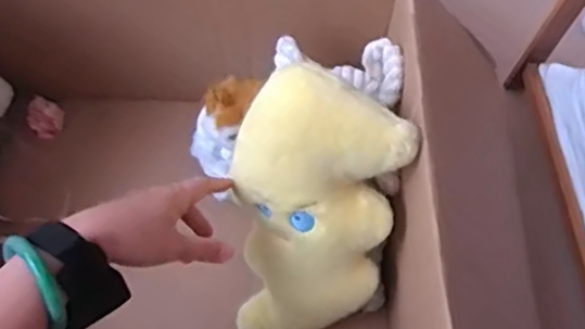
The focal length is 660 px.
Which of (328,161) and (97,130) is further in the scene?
(97,130)

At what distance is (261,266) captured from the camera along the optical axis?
0.646 m

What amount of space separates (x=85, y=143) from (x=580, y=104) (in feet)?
2.024

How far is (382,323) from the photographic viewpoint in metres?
0.702

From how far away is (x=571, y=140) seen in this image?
0.783 metres

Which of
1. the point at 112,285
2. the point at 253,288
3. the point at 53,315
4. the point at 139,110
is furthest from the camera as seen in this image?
the point at 139,110

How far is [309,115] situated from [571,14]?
0.406 meters

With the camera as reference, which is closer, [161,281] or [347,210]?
[347,210]

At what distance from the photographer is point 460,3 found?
3.153 ft

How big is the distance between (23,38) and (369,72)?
0.407 m

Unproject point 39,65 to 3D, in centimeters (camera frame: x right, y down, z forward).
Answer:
(-30.3, -11.9, 80.7)

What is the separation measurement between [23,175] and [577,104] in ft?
2.203

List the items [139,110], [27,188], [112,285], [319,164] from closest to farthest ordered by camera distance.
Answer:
[112,285] → [319,164] → [27,188] → [139,110]

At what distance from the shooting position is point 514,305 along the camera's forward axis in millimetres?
598

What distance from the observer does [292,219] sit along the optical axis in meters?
0.591

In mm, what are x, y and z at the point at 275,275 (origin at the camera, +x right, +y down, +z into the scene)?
(-16, 105, 632)

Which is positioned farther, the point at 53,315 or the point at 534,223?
the point at 534,223

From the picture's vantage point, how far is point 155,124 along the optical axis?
0.880m

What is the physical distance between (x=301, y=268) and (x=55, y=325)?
0.737 feet

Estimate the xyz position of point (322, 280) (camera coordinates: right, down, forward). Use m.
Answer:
(0.028, 0.107, 0.610)

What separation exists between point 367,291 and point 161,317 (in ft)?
0.687

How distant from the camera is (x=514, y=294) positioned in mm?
597

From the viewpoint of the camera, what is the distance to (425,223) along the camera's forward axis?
53.0 centimetres
